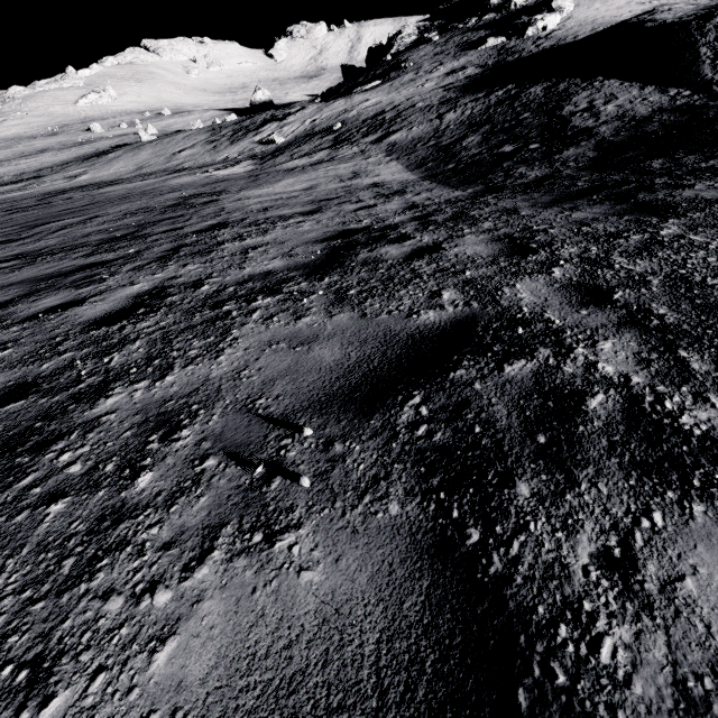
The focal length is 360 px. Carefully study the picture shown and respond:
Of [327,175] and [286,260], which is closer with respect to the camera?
[286,260]

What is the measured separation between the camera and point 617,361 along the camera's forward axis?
1888 mm

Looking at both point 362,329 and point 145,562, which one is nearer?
point 145,562

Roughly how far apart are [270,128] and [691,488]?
109 feet

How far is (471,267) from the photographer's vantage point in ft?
11.4

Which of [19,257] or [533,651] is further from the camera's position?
[19,257]

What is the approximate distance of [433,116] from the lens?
18578mm

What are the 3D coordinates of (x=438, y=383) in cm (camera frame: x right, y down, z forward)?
(42, 13, 193)

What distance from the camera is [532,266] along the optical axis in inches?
129

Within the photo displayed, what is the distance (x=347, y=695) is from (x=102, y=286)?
5069 mm

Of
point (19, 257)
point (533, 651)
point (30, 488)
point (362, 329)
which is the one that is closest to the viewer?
point (533, 651)

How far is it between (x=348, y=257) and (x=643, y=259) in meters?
2.95

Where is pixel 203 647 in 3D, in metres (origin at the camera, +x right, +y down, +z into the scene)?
(-0.44, 0.81, 1.01)

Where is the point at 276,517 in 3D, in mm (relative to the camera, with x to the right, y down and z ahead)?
(-308, 592, 1339)

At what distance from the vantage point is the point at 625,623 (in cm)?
93

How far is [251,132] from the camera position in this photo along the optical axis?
28.0m

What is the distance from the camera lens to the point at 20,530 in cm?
144

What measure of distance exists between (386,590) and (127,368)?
234 centimetres

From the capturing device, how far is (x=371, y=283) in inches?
136

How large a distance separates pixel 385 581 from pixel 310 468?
0.56 m

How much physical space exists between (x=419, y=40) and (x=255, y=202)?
52956 mm

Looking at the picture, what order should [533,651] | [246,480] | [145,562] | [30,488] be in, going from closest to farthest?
1. [533,651]
2. [145,562]
3. [246,480]
4. [30,488]

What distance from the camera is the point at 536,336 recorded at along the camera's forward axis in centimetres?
221
